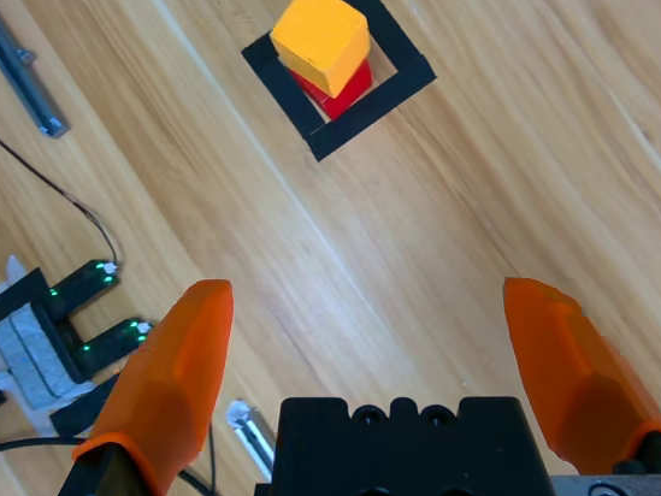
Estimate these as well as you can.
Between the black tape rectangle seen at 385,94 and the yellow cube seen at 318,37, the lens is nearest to the yellow cube.
